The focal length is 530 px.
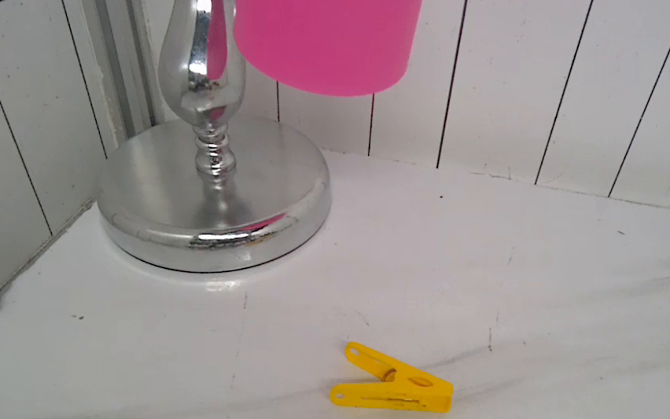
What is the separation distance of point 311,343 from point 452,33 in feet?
0.78

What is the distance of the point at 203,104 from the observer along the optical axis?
0.32 meters

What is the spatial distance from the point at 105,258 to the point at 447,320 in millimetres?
200

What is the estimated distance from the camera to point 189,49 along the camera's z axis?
310mm

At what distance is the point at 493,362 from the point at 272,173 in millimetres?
183

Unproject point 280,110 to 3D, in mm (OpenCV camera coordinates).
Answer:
(-43, -70, 443)

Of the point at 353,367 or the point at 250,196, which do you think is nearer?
the point at 353,367

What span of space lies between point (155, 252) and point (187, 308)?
0.136ft

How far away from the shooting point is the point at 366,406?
23.3 cm

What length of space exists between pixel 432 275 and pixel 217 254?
125 millimetres

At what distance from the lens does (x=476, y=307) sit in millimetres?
292

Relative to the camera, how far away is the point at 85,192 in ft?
1.40

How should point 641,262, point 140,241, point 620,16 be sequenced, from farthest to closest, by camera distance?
point 620,16 > point 641,262 > point 140,241

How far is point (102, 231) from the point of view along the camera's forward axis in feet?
1.09

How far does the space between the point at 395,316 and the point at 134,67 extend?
291 millimetres

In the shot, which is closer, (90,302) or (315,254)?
(90,302)

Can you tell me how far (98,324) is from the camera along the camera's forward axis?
0.27m

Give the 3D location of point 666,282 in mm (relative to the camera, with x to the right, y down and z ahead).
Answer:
(202, 43, 319)

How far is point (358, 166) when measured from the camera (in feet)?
1.34

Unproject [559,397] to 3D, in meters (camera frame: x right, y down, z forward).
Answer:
(0.109, 0.086, 0.245)

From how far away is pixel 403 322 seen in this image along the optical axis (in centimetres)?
28.0

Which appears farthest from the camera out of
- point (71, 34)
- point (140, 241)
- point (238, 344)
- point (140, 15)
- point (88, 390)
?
point (140, 15)
